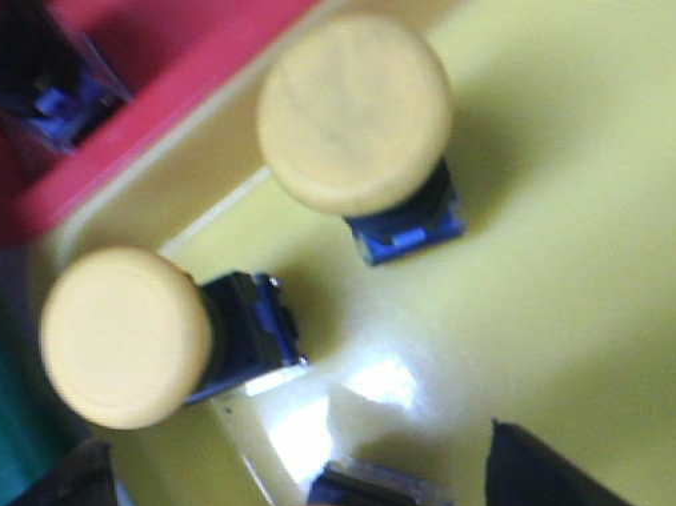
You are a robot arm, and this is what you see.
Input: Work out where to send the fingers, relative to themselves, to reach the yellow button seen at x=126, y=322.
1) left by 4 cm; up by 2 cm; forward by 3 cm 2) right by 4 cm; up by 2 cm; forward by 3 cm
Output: 1
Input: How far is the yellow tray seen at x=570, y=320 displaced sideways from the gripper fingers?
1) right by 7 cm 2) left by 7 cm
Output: 1
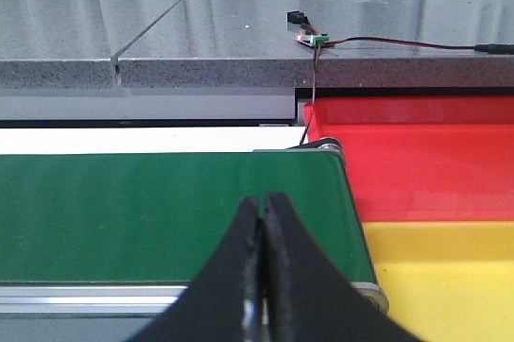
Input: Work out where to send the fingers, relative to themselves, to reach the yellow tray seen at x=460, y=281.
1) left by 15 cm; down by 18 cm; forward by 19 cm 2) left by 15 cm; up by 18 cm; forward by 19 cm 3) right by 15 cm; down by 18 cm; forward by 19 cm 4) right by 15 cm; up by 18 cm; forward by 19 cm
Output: 3
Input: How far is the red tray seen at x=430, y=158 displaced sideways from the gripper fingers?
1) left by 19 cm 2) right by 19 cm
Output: 2
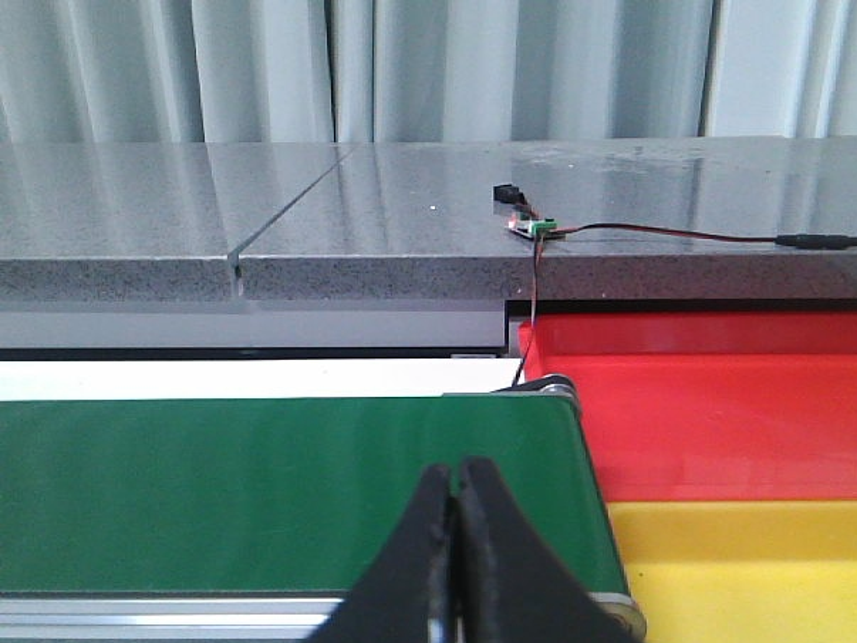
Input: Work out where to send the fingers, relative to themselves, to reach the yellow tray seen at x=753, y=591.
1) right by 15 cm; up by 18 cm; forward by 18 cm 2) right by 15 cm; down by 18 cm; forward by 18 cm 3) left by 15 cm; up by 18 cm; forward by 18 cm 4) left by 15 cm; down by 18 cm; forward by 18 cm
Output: 2
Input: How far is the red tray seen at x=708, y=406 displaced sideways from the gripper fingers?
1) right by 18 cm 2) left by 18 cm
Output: 1
